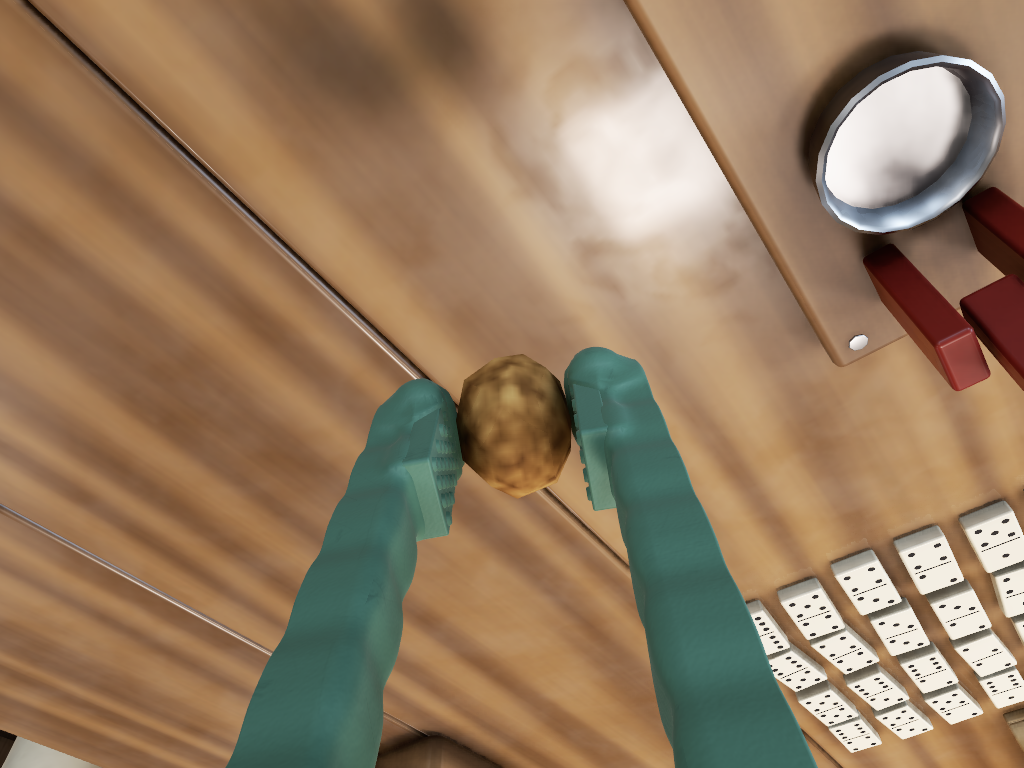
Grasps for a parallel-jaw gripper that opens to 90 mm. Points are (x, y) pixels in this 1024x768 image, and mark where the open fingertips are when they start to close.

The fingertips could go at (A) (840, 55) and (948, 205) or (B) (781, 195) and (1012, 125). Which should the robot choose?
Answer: B

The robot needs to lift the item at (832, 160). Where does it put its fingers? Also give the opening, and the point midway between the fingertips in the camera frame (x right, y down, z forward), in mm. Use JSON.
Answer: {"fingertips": [[775, 189], [1022, 89]], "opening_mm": 78, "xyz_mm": [126, -80, 234]}

